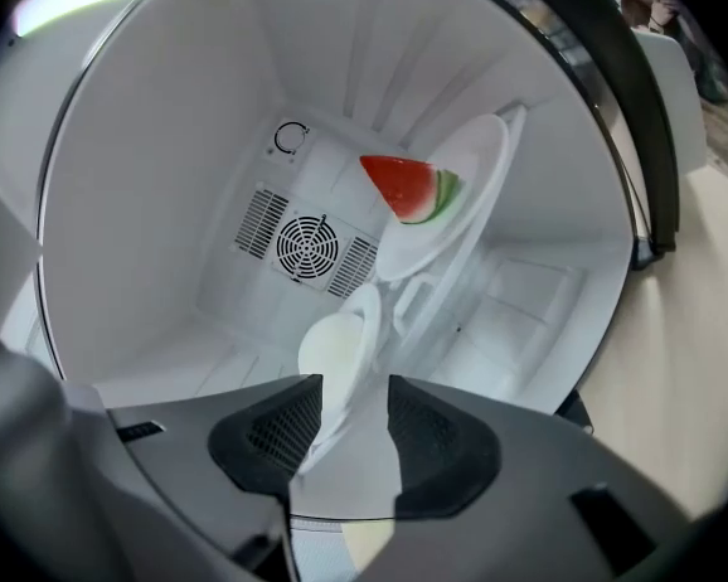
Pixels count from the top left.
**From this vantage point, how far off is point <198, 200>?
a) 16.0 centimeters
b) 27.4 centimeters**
a

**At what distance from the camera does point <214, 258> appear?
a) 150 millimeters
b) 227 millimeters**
b

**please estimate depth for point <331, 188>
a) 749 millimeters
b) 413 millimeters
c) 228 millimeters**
c

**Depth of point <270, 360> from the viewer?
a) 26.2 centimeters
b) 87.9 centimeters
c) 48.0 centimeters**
a

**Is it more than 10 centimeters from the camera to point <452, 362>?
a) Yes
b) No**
a

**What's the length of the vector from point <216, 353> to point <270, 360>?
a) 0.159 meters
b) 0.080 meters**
b

